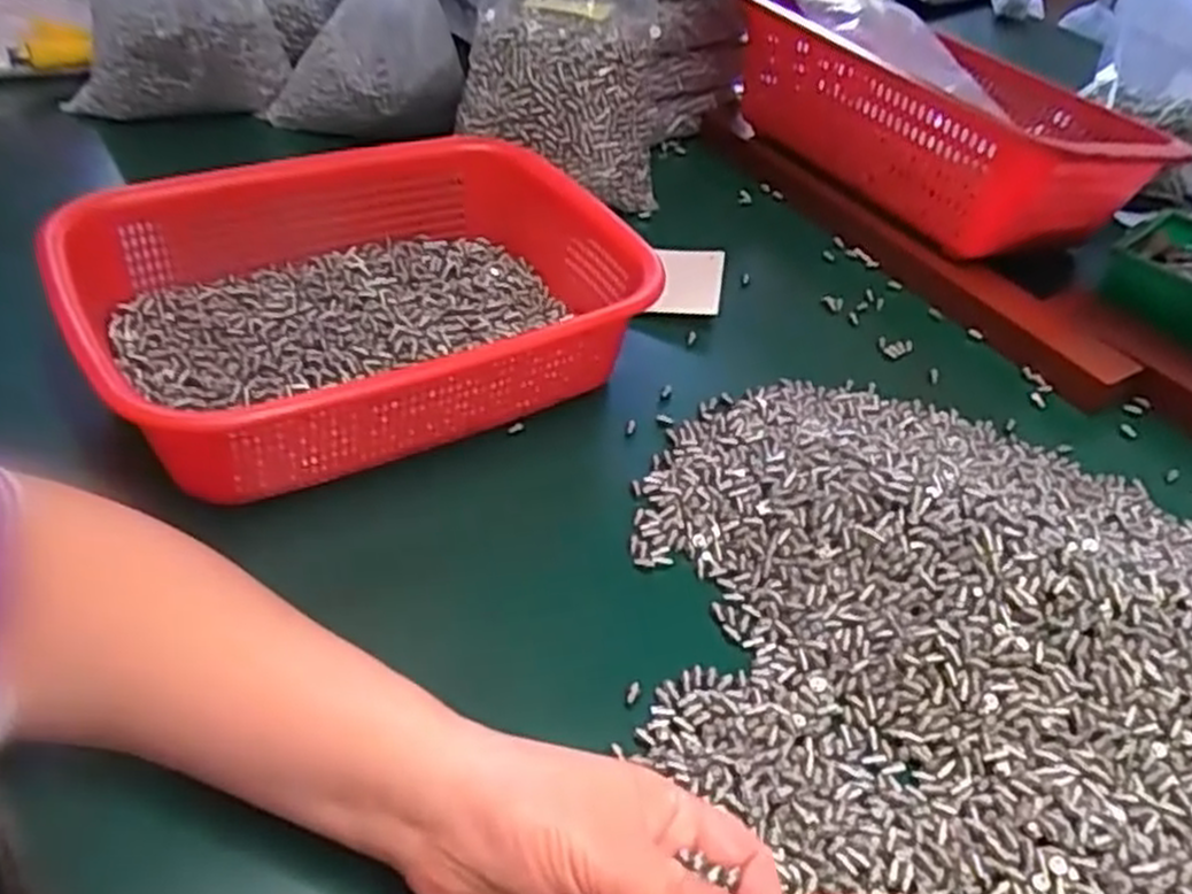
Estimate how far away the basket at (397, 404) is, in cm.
51.3
